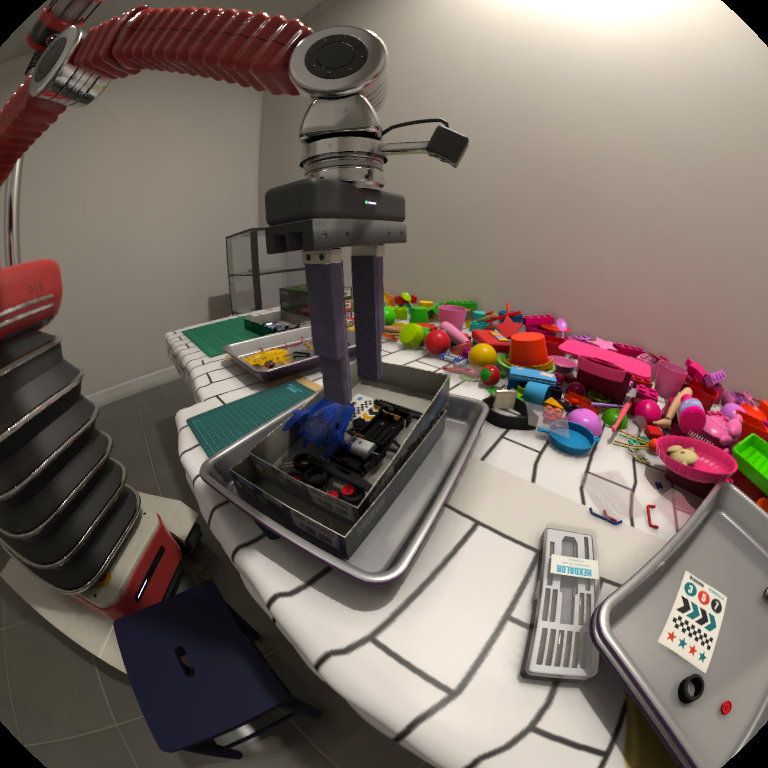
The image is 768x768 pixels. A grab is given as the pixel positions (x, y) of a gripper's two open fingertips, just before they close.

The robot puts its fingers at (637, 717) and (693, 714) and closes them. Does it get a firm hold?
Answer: No

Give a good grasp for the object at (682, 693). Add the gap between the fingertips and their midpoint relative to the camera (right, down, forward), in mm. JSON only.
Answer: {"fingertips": [[683, 666], [692, 713]], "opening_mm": 45, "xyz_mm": [220, 221, 53]}

